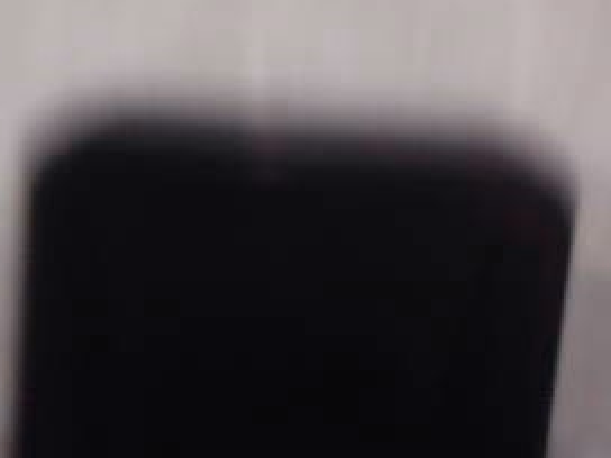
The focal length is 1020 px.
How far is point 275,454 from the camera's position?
0.418 ft

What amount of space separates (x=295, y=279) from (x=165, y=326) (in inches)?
0.67

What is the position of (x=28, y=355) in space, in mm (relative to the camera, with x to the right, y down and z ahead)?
(-34, 16, 125)

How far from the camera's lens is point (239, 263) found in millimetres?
124

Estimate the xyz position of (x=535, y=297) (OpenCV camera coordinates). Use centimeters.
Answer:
(2.8, 0.8, 12.8)

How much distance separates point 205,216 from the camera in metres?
0.12

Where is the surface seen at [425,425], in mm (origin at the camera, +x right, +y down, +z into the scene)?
(15, 24, 127)

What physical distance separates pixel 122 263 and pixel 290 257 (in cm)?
2.1

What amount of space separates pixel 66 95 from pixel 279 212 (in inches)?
1.24

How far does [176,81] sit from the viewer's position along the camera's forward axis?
12.7cm

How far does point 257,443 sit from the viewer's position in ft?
0.42

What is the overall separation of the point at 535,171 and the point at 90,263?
0.06m

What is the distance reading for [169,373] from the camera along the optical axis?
12.5 centimetres

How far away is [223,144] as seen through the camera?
0.12 metres

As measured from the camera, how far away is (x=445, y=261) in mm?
125

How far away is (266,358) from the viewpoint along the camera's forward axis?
12.6 cm
